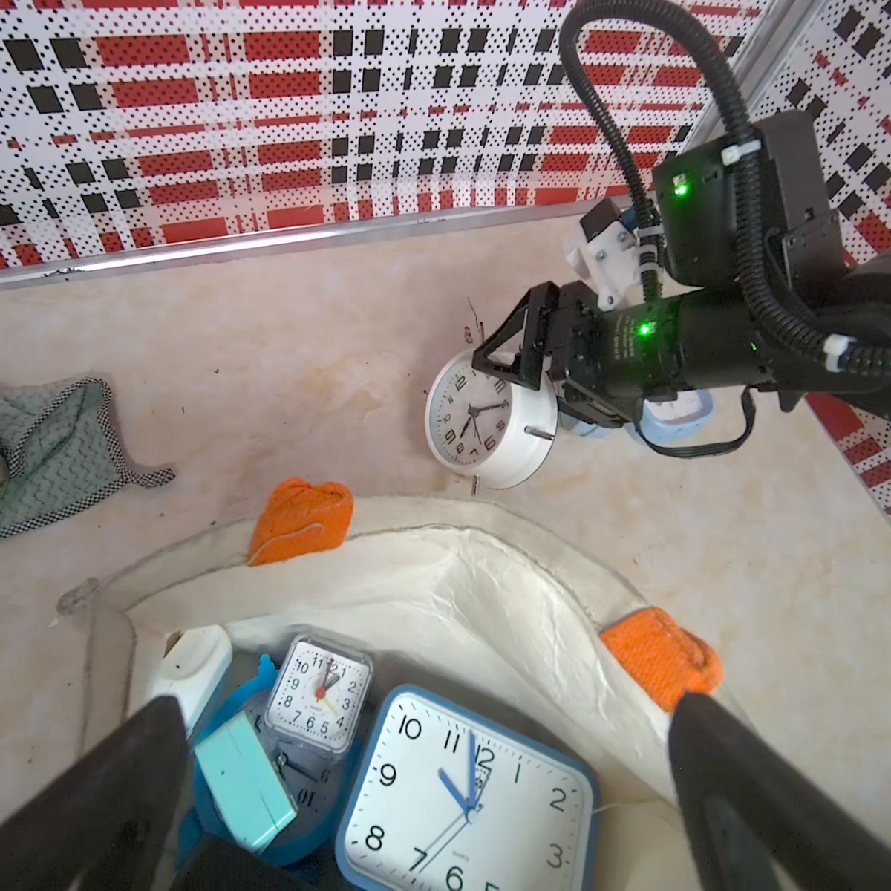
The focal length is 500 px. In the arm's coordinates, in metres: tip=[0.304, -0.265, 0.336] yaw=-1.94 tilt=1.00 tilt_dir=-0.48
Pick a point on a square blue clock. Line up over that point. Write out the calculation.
Square blue clock: pixel (466, 802)
Going straight down, the gripper lands at: (357, 741)
Gap right in the image ≈ 0.065 m
Gap up in the image ≈ -0.030 m
Image right, in the arm's axes = (cos(yaw), sin(yaw)) = (cos(-1.94), sin(-1.94)) = (-0.361, -0.933)
Image up, in the arm's axes = (-sin(yaw), cos(yaw)) = (0.933, -0.361)
Move = gap right · image right + gap up · image up = 0.065 · (-0.361, -0.933) + (-0.030) · (0.933, -0.361) = (-0.051, -0.050) m
Goal = tip + move = (0.304, -0.265) + (-0.051, -0.050) = (0.253, -0.315) m
Length of the move = √((-0.051)² + (-0.050)²) = 0.071 m
Lined up to begin with (within 0.02 m)? 0.071 ≥ 0.02, so no
